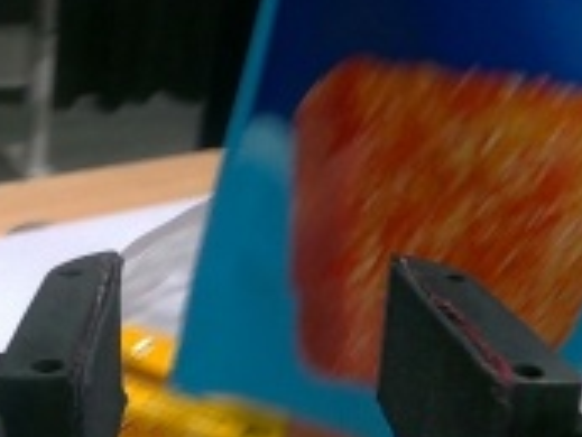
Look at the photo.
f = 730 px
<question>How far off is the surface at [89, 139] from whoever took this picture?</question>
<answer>About 211.5 centimetres.</answer>
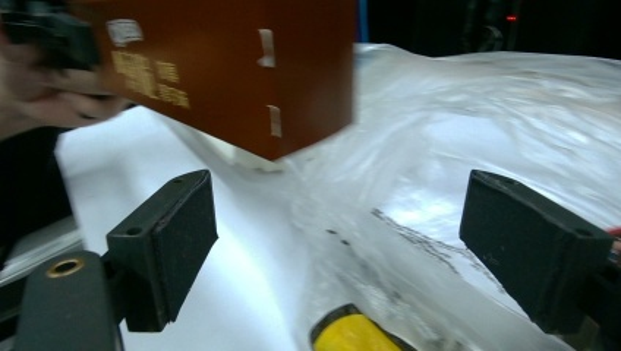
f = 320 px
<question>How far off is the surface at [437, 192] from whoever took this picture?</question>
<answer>About 28.5 centimetres.</answer>
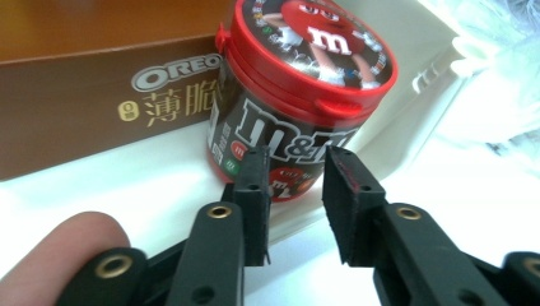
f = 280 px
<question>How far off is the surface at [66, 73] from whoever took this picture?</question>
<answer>About 9.6 centimetres.</answer>
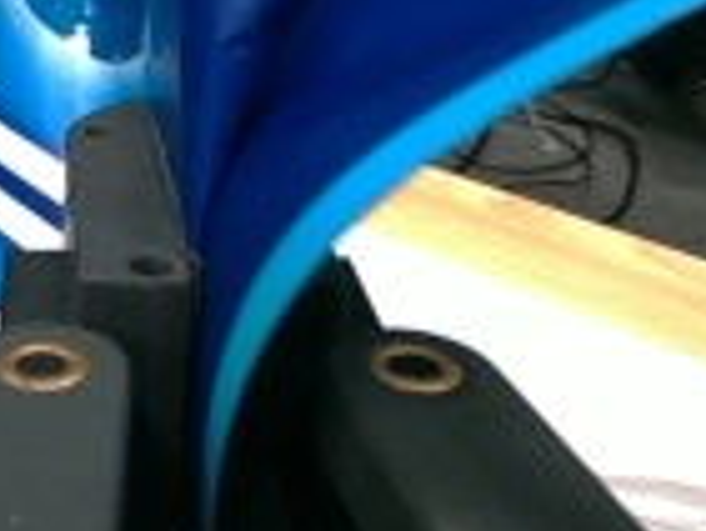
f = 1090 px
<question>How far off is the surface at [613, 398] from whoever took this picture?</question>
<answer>About 47.4 centimetres.</answer>
